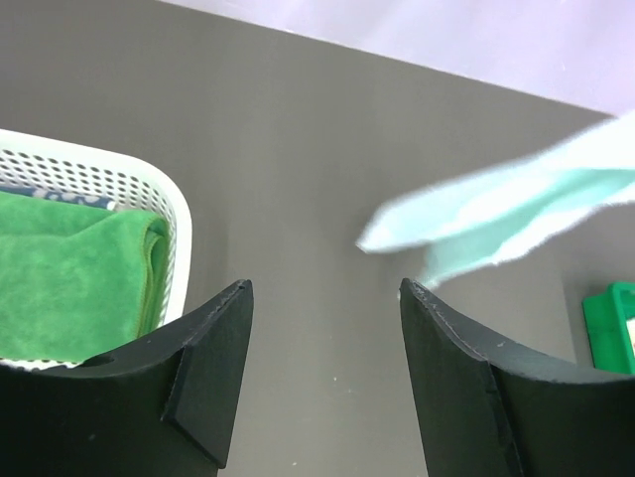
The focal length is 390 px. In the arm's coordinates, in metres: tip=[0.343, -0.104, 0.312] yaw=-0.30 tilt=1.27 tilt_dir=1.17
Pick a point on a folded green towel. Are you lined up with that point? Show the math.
Folded green towel: at (69, 268)
Going straight down, the gripper lands at: (234, 353)
Error right in the picture ≈ -0.157 m
Error up in the picture ≈ 0.065 m
Picture right, in the arm's axes = (cos(yaw), sin(yaw)) = (cos(-0.30), sin(-0.30)) = (0.955, -0.296)
Picture up, in the arm's axes = (-sin(yaw), cos(yaw)) = (0.296, 0.955)
Move = error right · picture right + error up · picture up = -0.157 · (0.955, -0.296) + 0.065 · (0.296, 0.955) = (-0.131, 0.109) m
New position = tip + move = (0.343, -0.104) + (-0.131, 0.109) = (0.212, 0.005) m
Length of the move = √((-0.131)² + 0.109²) = 0.170 m
Lined up (within 0.02 m)? 0.170 ≥ 0.02, so no
